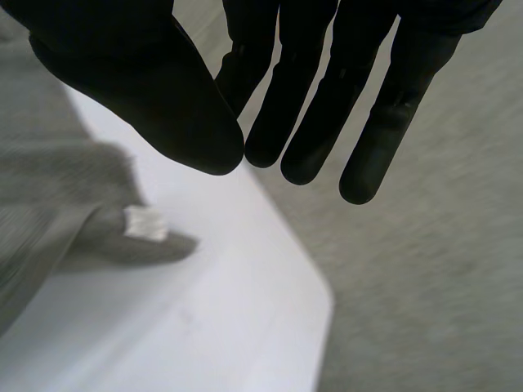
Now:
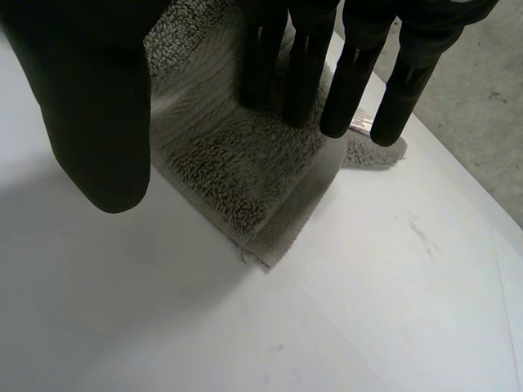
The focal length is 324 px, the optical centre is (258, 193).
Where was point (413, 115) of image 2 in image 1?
[260, 189]
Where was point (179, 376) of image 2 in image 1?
out of view
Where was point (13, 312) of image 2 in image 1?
out of view
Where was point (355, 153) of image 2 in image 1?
[143, 255]
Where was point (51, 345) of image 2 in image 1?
out of view
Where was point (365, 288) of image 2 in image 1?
[97, 372]
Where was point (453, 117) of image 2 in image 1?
[289, 196]
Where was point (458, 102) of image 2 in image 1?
[292, 186]
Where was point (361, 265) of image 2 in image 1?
[103, 354]
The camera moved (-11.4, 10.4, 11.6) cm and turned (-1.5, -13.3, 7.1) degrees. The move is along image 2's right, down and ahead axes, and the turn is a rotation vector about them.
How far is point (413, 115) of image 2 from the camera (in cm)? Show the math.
Same point in image 1: (260, 189)
Lens distortion: small
Corrected for the turn = (260, 189) rotated by (1.5, 13.3, -7.1) degrees = (335, 175)
Disparity in x = 335 - 413 = -78 px
Pixels from centre = 335 - 258 = 77 px
Depth = (focal length * move right - pixels from centre * move ahead) / disparity = (324 * (-11.4) - 77 * 11.6) / (-78) = (-3693.6 - 893.2) / (-78) = -4586.8 / (-78) = 58.8 cm
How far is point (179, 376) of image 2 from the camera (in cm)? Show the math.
Same point in image 1: out of view, so can't triangulate
Depth ~ 10.2 cm
